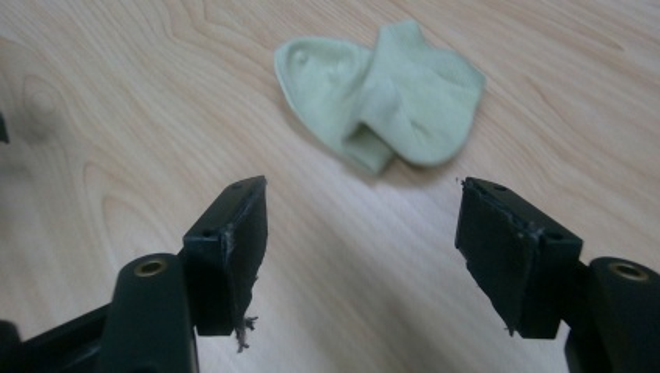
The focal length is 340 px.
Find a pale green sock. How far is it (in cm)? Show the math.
Position in the image: (383, 103)
Opposite edges: (297, 113), (483, 83)
Size in pixels = √((483 − 297)² + (113 − 83)²) = 188 px
True size ≈ 10.0 cm
Distance = focal length × true size / size in pixels = 340 × 10.0 / 188 = 18.1 cm
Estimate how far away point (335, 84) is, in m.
0.194
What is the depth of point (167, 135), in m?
0.199
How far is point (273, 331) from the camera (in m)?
0.149
